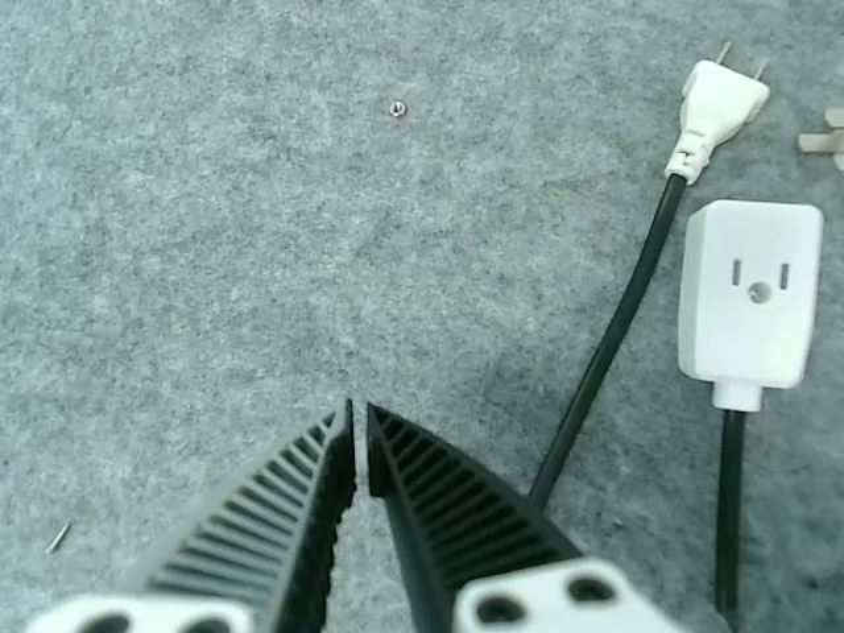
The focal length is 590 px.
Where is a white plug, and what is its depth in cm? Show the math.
Pixel: (752, 257)
Edges: (738, 409), (756, 201)
Span in pixels = sqrt((756 - 738)^2 + (409 - 201)^2) = 209 px
Real span ≈ 5.6 cm
Distance from the camera = focal length * real span / span in pixels = 590 * 5.6 / 209 = 15.8 cm
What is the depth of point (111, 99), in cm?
21.4
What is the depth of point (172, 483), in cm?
18.2
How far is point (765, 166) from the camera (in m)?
0.19
